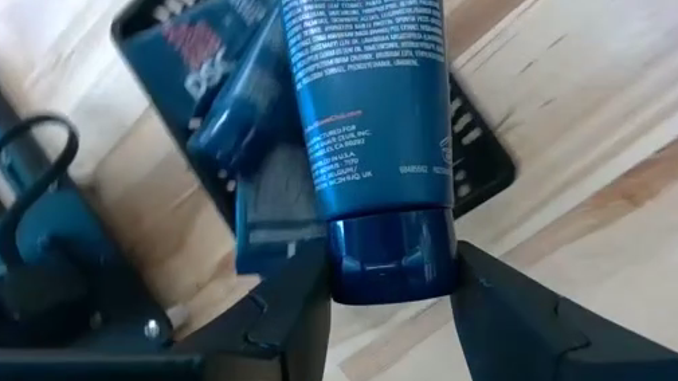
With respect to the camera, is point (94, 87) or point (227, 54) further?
point (94, 87)

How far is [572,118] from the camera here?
0.664 feet

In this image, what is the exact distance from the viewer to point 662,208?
197mm

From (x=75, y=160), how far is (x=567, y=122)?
29.1 cm

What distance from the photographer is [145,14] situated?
0.654 ft

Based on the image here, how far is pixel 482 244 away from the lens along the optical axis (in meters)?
0.222

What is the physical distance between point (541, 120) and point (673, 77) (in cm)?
5.7

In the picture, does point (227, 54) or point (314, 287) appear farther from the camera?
point (227, 54)

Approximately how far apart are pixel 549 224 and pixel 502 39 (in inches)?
3.67

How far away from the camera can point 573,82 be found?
200mm

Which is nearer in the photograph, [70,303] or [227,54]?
[227,54]

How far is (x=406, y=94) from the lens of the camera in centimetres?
9.2

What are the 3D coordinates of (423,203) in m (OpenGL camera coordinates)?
(0.018, -0.003, -0.092)

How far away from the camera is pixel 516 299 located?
0.232ft

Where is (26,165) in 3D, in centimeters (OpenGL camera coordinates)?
(-20.1, 1.6, -28.0)

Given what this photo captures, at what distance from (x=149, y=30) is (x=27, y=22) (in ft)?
0.463

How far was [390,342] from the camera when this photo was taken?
0.242 meters
